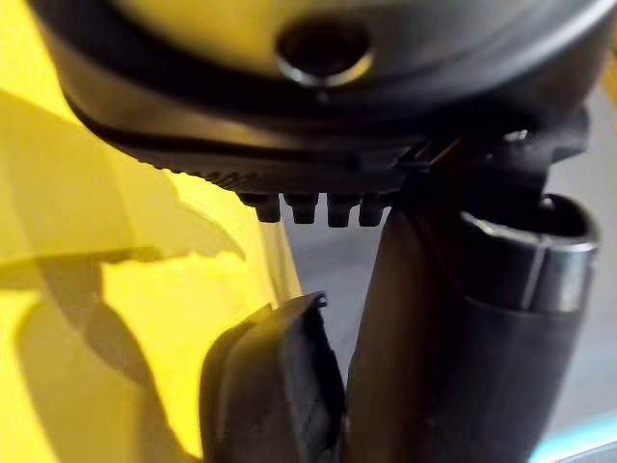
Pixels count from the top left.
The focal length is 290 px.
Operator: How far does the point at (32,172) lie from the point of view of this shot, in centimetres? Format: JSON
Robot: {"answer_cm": 9.2}
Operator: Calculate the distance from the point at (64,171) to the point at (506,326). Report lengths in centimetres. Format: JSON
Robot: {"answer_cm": 13.7}
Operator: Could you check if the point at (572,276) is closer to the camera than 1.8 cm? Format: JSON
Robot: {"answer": false}
